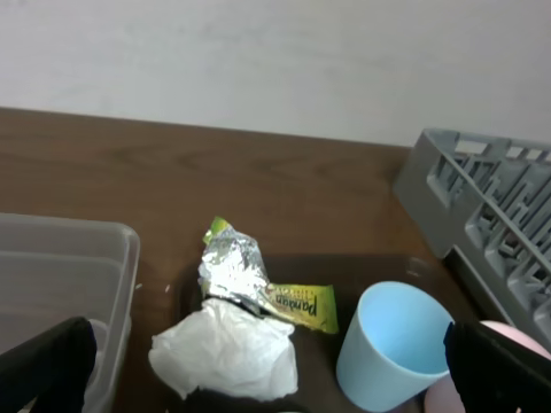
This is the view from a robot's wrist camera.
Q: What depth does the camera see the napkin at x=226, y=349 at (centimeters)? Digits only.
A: 29
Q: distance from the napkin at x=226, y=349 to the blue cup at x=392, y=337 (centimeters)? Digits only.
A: 14
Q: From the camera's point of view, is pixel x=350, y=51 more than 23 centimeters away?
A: yep
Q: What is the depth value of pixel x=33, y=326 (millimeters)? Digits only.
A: 293
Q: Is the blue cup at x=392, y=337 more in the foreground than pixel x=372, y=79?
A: yep
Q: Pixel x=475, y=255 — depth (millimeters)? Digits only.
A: 409
